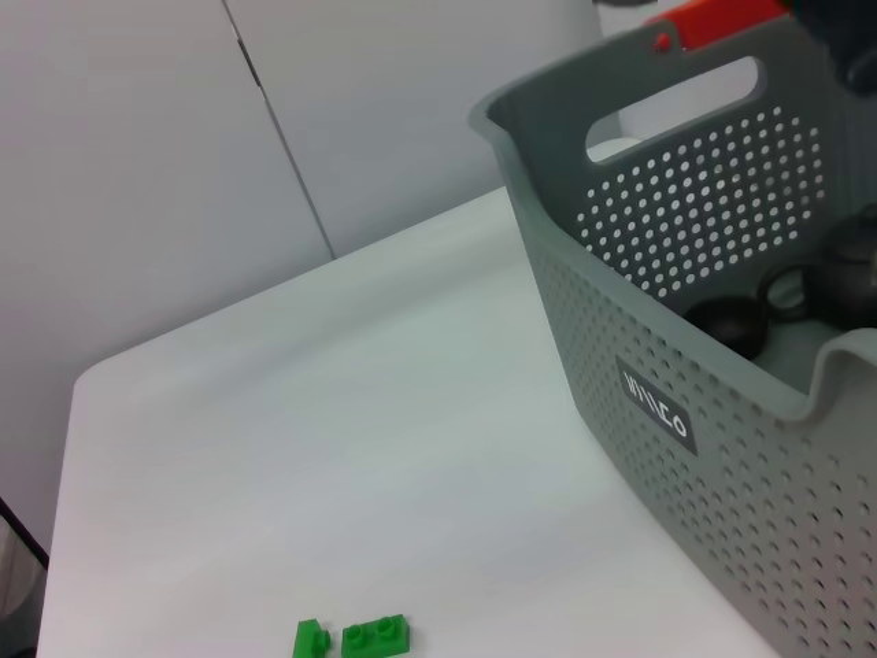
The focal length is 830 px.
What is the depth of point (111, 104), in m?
0.72
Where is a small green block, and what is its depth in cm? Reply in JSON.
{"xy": [381, 638], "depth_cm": 39.6}
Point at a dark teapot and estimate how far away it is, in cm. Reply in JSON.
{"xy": [839, 281], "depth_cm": 47.4}
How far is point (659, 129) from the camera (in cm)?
82.1
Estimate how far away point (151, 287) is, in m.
0.79
